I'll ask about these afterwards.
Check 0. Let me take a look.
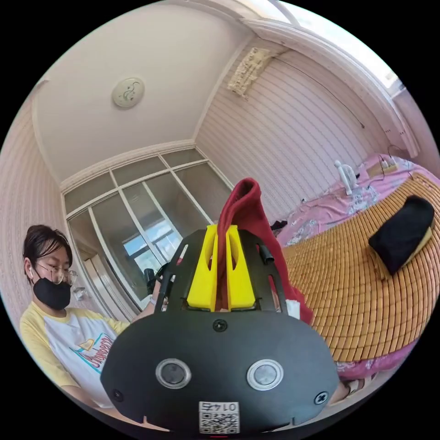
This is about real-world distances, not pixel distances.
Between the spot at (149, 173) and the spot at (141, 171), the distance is 0.7 ft.
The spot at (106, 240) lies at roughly 5.5 ft from the camera.
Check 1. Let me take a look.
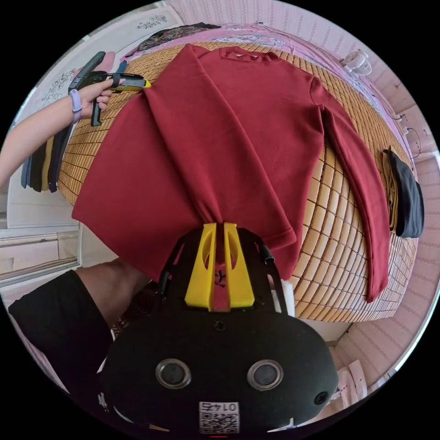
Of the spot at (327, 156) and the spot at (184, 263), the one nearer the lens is the spot at (184, 263).
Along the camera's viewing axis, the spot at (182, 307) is 0.2 ft out.
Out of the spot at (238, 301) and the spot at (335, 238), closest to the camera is the spot at (238, 301).
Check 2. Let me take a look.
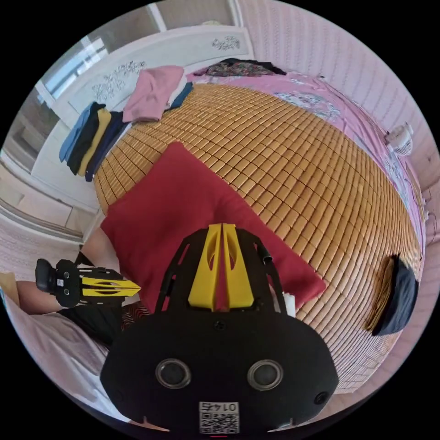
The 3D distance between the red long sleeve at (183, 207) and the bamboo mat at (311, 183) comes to 1.1 ft.
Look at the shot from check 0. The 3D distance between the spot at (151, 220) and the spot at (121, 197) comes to 2.5 ft.
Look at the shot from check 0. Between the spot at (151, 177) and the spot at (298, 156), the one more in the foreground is the spot at (298, 156).
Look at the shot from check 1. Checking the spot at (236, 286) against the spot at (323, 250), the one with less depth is the spot at (236, 286).
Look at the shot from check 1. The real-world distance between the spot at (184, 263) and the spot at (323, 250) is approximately 0.8 ft.
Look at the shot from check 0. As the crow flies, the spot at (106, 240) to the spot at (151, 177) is 5.1 ft.
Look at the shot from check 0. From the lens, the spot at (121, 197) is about 6.6 ft away.
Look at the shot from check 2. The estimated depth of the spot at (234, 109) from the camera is 1.3 ft.
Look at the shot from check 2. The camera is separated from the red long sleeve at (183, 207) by 1.0 ft.
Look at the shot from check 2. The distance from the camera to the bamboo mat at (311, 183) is 0.9 ft.
